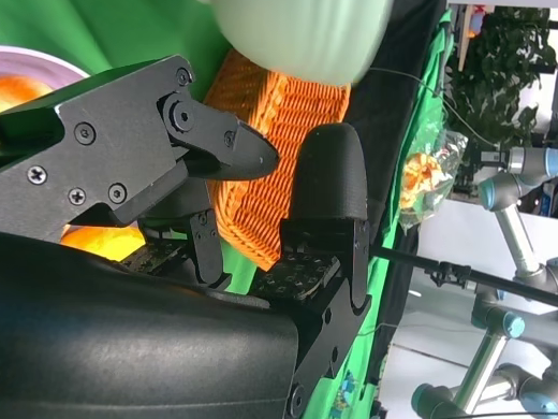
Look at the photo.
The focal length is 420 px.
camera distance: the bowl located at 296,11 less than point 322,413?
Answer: Yes.
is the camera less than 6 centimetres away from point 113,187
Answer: No.
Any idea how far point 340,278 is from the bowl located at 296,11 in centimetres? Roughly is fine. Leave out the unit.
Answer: 15
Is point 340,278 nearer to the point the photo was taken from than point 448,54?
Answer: Yes.
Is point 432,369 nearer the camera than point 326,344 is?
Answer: No.
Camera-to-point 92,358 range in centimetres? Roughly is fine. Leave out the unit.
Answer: 6
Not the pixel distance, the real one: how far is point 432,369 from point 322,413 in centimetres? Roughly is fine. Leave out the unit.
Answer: 111
